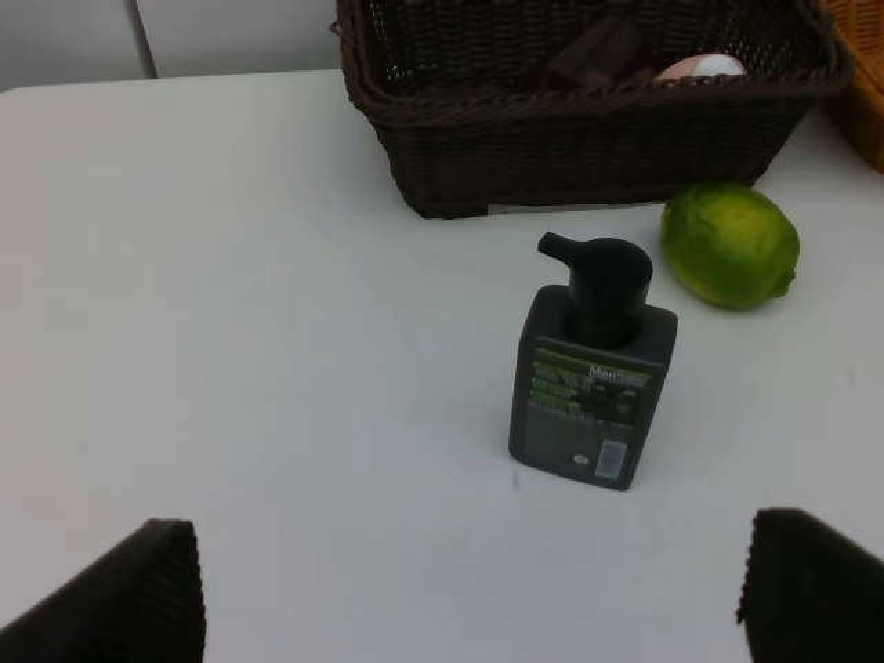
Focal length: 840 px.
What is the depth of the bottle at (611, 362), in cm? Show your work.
Real span ≈ 6.1 cm
Edges: (519, 345), (666, 373)
Apparent span = √((666 − 519)² + (373 − 345)²) = 150 px
Distance from the camera = focal length × real span / apparent span = 840 × 6.1 / 150 = 34.2 cm
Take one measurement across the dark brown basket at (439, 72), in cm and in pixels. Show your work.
Real span ≈ 26.0 cm
Edges: (358, 108), (808, 108)
Apparent span = 808 − 358 = 450 px
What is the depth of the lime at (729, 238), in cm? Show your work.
Real span ≈ 7.0 cm
Edges: (729, 184), (729, 307)
Apparent span = 307 − 184 = 123 px
Distance from the camera = focal length × real span / apparent span = 840 × 7.0 / 123 = 47.8 cm
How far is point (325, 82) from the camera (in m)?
0.633
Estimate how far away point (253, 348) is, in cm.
46.9
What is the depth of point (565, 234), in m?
0.534
